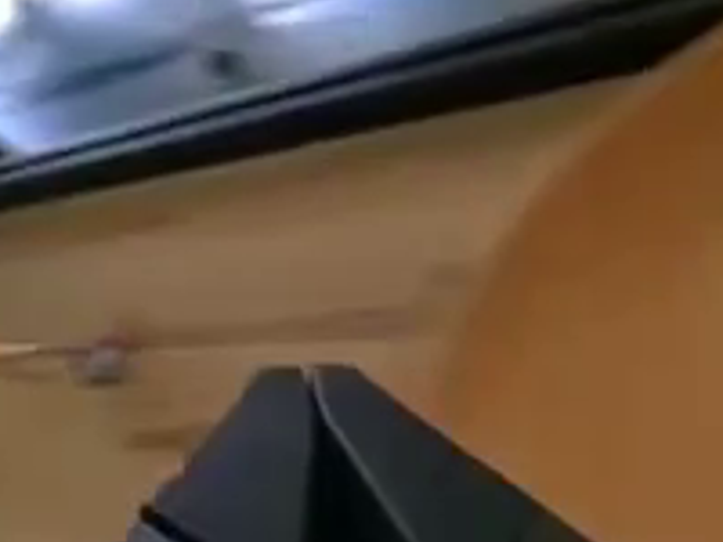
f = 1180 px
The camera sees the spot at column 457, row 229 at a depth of 397 millimetres.
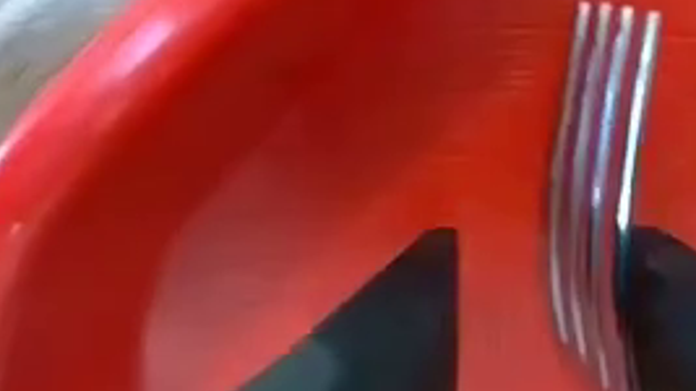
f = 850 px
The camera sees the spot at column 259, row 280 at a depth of 117 millimetres.
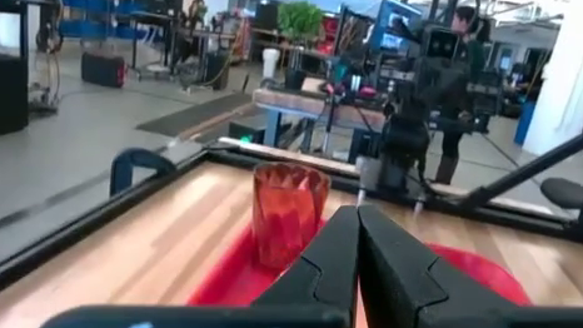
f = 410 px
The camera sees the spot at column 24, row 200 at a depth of 2370 millimetres.
